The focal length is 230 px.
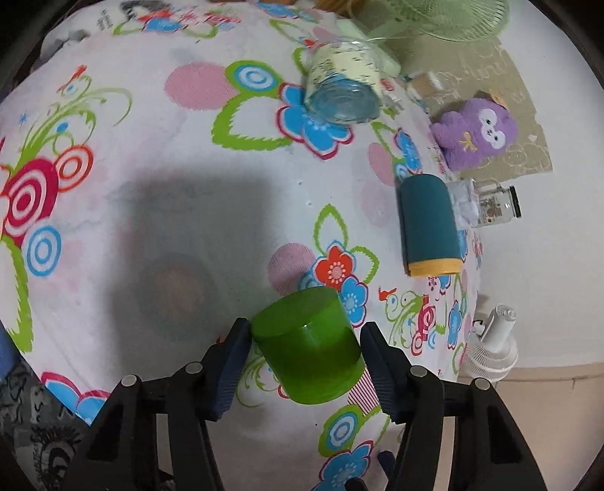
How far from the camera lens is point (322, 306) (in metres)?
0.107

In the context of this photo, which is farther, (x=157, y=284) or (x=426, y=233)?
(x=426, y=233)

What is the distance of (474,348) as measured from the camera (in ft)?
2.041

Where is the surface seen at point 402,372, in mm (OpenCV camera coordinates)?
(37, 42, 76)

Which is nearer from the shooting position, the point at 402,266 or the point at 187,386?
the point at 187,386

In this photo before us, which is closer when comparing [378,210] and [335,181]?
[335,181]

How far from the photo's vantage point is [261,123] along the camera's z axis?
149mm

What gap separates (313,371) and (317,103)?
0.198 m

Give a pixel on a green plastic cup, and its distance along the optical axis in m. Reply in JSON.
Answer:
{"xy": [308, 346], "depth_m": 0.098}

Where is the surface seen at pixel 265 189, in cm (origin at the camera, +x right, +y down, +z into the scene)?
(-2.5, -4.9, 14.7)

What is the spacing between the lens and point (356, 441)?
0.567 feet

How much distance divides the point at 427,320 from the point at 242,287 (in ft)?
0.779

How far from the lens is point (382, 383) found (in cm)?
8.2

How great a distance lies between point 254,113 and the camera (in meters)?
0.147

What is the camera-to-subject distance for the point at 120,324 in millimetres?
88

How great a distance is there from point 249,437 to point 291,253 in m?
0.129

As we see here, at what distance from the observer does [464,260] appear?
1.253ft

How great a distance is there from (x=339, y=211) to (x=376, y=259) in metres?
0.057
